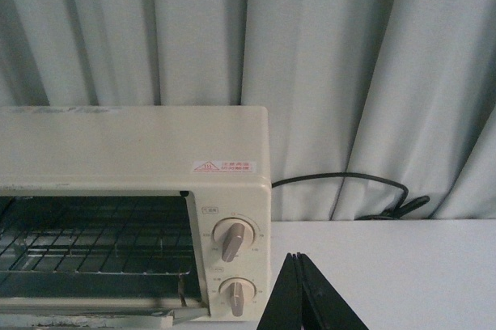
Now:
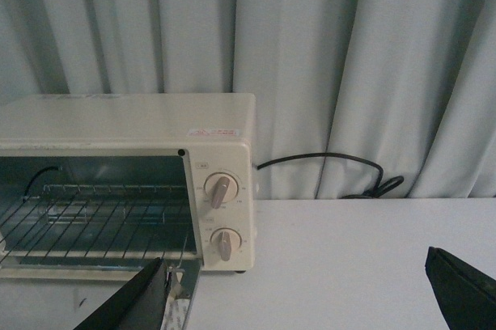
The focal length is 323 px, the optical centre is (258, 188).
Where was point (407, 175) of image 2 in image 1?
[434, 194]
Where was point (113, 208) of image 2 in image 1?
[103, 237]
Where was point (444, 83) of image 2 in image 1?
[485, 95]
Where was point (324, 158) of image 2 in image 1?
[343, 178]
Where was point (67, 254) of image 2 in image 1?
[47, 302]
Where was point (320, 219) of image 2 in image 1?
[337, 246]
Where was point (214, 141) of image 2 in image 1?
[226, 180]
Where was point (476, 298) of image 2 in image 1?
on the gripper
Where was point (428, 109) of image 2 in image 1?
[464, 124]
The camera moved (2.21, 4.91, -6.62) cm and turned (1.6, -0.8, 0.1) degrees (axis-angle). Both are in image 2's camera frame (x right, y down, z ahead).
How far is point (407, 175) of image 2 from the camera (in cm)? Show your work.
Match in image 1: (434, 194)
Lens distortion: small
Without the rotation = (434, 194) rotated by (-1.6, 0.8, -0.1) degrees = (440, 203)
Disparity in x = 440 - 407 = 33 px
Pixels from centre = 440 - 258 = 182 px
Depth = (focal length * move right - pixels from centre * move ahead) / disparity = (323 * 2.21 - 182 * (-6.62)) / 33 = (713.83 - (-1204.84)) / 33 = 1918.67 / 33 = 58.1 cm
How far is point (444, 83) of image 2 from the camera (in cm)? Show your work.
Match in image 1: (485, 95)
Lens distortion: small
Without the rotation = (485, 95) rotated by (-1.6, 0.8, -0.1) degrees = (490, 103)
Disparity in x = 490 - 444 = 46 px
Pixels from centre = 490 - 258 = 232 px
Depth = (focal length * move right - pixels from centre * move ahead) / disparity = (323 * 2.21 - 232 * (-6.62)) / 46 = (713.83 - (-1535.84)) / 46 = 2249.67 / 46 = 48.9 cm
